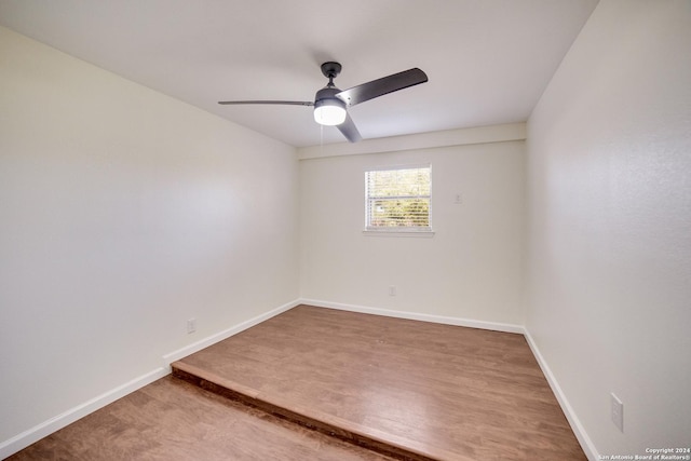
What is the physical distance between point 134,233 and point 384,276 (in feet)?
9.25

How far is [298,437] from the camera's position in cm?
173

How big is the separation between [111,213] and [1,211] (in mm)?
533

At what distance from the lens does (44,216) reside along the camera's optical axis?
1.75m

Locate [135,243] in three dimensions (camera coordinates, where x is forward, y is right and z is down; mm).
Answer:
(2211, -1675, 103)

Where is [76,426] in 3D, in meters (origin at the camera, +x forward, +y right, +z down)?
(1.81, -1.76, 1.28)

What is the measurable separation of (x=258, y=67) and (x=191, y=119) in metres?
1.09

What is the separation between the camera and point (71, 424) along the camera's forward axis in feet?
5.98

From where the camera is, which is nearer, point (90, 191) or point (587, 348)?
point (587, 348)

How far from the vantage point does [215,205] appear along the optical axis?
2.91 meters

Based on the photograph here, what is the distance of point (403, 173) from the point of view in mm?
3768

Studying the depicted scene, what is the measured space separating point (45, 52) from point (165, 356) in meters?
2.35

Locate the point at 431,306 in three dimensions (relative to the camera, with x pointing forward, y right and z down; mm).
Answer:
(3578, 1108, 976)

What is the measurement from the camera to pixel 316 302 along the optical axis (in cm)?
424

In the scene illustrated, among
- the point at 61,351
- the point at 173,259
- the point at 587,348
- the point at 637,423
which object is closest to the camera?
the point at 637,423

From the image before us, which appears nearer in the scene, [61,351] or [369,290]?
[61,351]

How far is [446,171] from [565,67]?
1.68m

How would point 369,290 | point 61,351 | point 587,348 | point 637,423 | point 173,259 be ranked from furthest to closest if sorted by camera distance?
point 369,290, point 173,259, point 61,351, point 587,348, point 637,423

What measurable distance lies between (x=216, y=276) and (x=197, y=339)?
623 millimetres

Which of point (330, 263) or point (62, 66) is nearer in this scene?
point (62, 66)

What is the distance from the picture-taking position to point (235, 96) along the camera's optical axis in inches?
95.7

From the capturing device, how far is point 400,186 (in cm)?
379

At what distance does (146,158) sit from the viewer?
2.29 metres
